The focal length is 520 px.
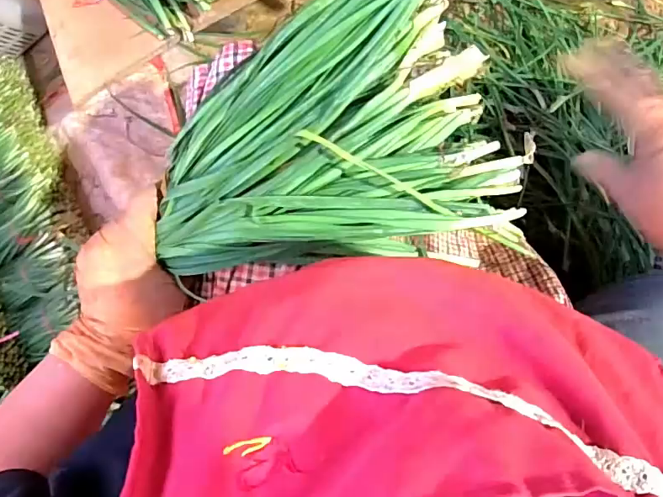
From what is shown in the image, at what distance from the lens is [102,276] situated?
302mm

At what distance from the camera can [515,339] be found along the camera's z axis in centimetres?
19.8

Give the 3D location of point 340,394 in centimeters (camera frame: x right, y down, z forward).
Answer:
(0.4, 4.9, 17.1)

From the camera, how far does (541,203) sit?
64.7 cm

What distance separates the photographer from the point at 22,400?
0.271 meters

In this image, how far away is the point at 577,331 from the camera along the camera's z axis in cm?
21.7

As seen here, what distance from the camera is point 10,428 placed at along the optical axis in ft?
0.840

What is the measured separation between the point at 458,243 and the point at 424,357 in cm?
39.0

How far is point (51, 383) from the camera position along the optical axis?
0.277 metres

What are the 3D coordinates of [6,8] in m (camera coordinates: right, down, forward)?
(-0.499, -0.412, 0.653)

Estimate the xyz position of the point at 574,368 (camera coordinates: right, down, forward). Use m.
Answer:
(0.099, 0.045, 0.188)

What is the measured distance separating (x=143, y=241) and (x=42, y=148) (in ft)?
2.004

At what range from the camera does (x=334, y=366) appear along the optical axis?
7.02 inches

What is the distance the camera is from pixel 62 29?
53.2cm

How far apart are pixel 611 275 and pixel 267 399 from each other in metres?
0.626
